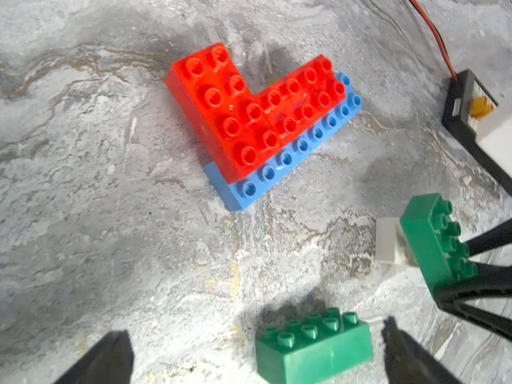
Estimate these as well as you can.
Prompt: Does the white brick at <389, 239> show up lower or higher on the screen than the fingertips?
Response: Higher.

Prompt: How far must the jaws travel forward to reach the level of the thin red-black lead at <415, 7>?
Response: Around 29.4 cm.

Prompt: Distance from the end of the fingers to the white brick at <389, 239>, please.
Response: Around 16.7 cm.

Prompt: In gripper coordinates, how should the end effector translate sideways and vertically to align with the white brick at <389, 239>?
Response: Right: 9.8 cm / down: 5.6 cm.

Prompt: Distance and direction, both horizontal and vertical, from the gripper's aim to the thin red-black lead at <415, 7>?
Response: Right: 16.2 cm / up: 9.1 cm.

